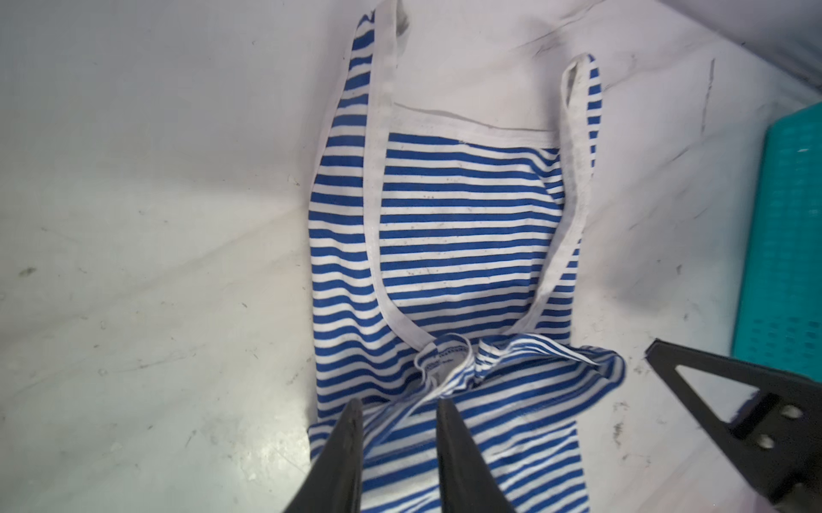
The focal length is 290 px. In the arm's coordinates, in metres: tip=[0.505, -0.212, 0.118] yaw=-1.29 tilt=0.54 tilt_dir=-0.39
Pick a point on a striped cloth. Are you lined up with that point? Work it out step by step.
Striped cloth: at (426, 296)
Spot straight below the gripper: (350, 335)
Offset right in the picture ≈ 0.053 m
Offset up in the picture ≈ 0.018 m
Picture right, in the arm's axes = (cos(yaw), sin(yaw)) = (cos(-1.29), sin(-1.29)) = (0.277, -0.961)
Picture up, in the arm's axes = (-sin(yaw), cos(yaw)) = (0.961, 0.277)
Move = offset right * picture right + offset up * picture up = 0.053 * (0.277, -0.961) + 0.018 * (0.961, 0.277) = (0.032, -0.046) m
Target = tip + move = (0.505, -0.212) + (0.032, -0.046) = (0.537, -0.258) m
Length of the move = sqrt(0.032^2 + (-0.046)^2) = 0.056 m
Lined up (within 0.02 m)? 0.056 >= 0.02, so no
